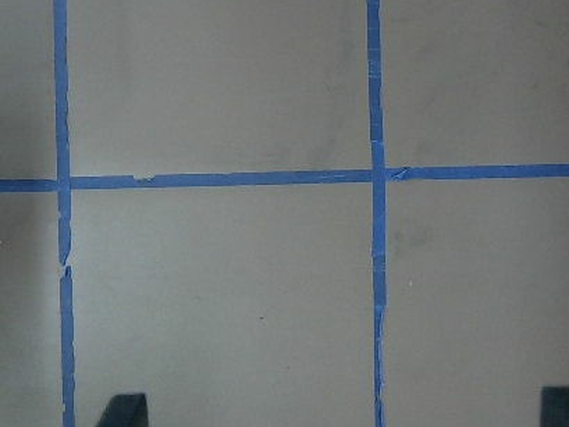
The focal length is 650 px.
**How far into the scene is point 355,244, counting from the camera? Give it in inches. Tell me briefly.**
The depth of point 355,244 is 19.9in.

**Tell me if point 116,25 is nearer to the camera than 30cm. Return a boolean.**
false

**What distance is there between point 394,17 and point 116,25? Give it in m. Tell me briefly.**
Straight-line distance, point 394,17 to point 116,25: 0.215m.

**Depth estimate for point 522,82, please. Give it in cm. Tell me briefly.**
From where the picture was taken, point 522,82 is about 49.4cm away.

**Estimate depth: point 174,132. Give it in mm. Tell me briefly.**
Point 174,132 has a depth from the camera of 498mm.

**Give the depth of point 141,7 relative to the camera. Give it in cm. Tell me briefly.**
Point 141,7 is at a depth of 49.0cm.

